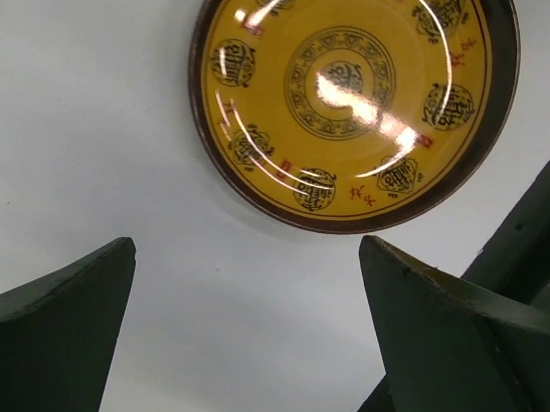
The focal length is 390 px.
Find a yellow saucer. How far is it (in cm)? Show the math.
Pixel: (353, 79)
Endpoints: (190, 94), (513, 94)
Size in the image = 513 - 190 = 323 px
Physical size ≈ 14.9 cm
Depth = focal length · physical size / size in the image = 390 · 14.9 / 323 = 18.0 cm
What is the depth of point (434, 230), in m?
0.207
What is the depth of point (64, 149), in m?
0.208
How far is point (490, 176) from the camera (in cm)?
19.8
